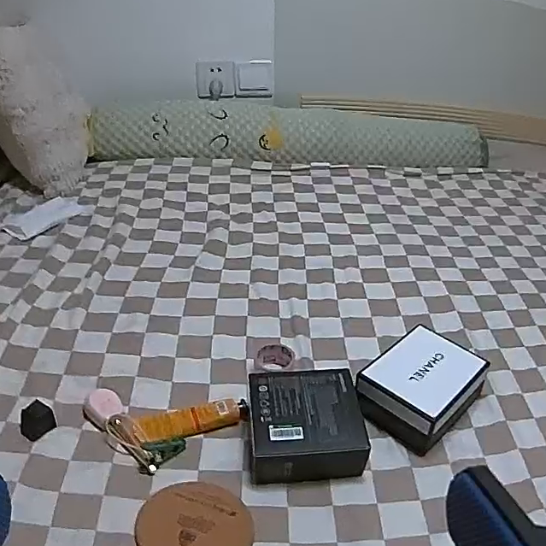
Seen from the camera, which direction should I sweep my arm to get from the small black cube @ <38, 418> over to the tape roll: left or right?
Right
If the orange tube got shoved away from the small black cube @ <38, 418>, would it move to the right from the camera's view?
Yes
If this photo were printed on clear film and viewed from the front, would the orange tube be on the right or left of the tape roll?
Left
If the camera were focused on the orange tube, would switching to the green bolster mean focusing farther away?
Yes
